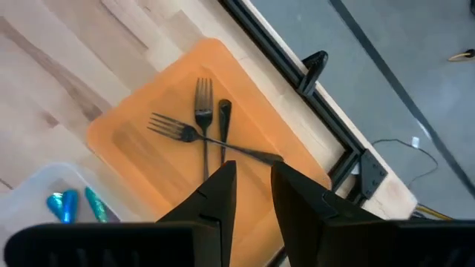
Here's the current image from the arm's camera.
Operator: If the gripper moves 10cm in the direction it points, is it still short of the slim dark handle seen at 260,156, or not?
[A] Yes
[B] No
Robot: [A]
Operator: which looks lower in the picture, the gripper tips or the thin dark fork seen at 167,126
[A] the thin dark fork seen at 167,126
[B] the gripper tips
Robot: [B]
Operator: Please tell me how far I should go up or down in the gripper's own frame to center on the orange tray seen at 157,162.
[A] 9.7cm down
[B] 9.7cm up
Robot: [A]
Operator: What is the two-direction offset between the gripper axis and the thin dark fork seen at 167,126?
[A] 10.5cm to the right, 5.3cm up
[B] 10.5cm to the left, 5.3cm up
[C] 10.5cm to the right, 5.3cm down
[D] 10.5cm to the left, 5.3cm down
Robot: [D]
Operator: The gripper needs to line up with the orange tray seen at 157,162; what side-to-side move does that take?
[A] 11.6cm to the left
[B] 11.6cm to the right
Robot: [A]
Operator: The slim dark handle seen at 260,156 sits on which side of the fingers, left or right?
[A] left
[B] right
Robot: [B]
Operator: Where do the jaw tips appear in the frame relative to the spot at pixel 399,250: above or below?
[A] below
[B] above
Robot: [B]
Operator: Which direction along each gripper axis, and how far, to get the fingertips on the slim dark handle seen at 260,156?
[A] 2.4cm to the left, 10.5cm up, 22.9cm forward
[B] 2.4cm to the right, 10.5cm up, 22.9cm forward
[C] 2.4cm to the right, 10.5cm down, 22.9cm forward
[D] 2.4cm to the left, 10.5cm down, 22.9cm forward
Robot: [C]
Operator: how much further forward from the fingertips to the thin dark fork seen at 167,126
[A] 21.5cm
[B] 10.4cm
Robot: [A]
